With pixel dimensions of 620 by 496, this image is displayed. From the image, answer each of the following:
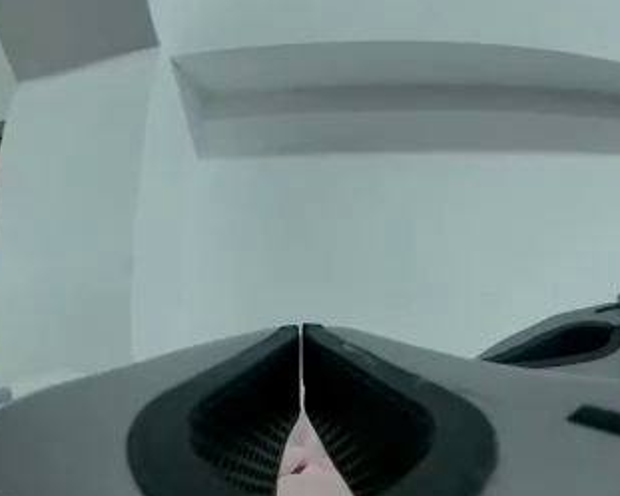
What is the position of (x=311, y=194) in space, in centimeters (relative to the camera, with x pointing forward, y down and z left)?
(57.2, -10.3, -0.4)

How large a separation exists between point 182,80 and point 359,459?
0.598 meters

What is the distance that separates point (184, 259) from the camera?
22.10 inches

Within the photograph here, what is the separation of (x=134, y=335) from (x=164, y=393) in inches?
16.21

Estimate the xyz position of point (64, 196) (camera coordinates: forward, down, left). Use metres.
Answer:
(0.405, -0.069, 0.405)

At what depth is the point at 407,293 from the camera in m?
0.563

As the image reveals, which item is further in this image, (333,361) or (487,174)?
(487,174)

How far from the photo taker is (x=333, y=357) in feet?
0.317

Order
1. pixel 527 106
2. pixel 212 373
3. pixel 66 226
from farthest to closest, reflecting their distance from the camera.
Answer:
1. pixel 527 106
2. pixel 66 226
3. pixel 212 373

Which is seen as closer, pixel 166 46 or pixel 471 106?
pixel 166 46

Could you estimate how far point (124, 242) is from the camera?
397 mm

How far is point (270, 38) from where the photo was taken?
41.2 centimetres

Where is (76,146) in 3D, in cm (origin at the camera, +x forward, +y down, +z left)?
(40.5, -15.6, 39.5)

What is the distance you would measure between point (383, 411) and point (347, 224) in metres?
0.502

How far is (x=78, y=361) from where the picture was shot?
40.3 cm

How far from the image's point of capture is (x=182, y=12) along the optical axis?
1.370 ft

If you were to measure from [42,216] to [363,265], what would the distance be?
0.582 meters

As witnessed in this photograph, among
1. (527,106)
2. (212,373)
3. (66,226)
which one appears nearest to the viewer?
(212,373)

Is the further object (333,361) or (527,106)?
(527,106)

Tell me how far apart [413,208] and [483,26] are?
0.357 m

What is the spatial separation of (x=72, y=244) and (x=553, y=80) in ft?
3.200

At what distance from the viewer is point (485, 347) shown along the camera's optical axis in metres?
0.553

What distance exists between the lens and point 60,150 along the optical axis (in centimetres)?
40.6
